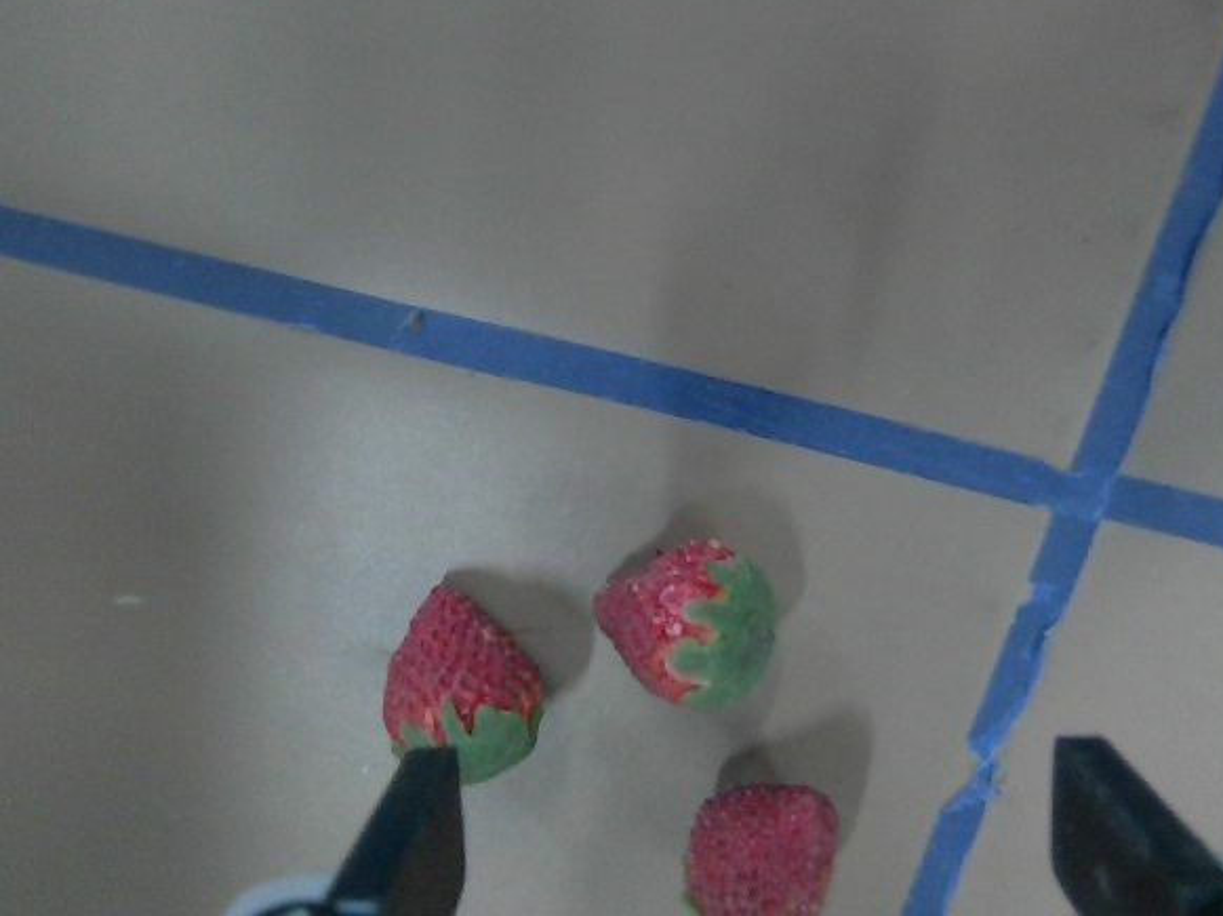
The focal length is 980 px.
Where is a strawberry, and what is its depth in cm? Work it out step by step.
Position in the image: (466, 689)
Edge pixels: (394, 655), (537, 726)
Span in the image = √((537 − 394)² + (726 − 655)²) = 160 px
Actual span ≈ 3.2 cm
Distance = focal length × actual span / span in the image = 980 × 3.2 / 160 = 19.6 cm
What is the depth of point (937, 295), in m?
0.187
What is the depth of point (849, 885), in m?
0.222
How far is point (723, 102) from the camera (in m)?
0.179
